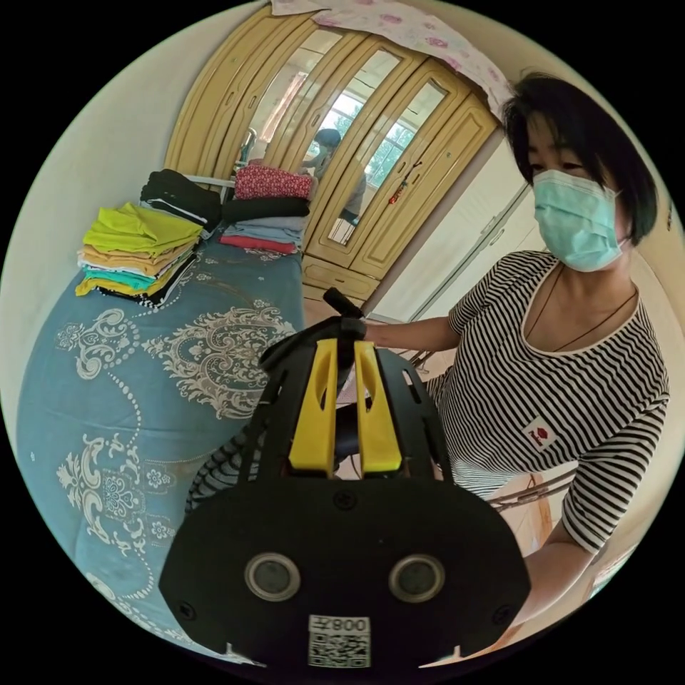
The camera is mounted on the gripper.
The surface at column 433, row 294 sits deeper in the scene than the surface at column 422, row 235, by 52.5cm.
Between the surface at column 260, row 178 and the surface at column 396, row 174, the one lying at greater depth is the surface at column 396, row 174.
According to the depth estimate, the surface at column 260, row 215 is 75.4cm from the camera.
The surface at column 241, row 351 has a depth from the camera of 53.4cm.
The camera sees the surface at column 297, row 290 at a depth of 83.0cm.
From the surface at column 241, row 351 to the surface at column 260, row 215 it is 65.9cm.
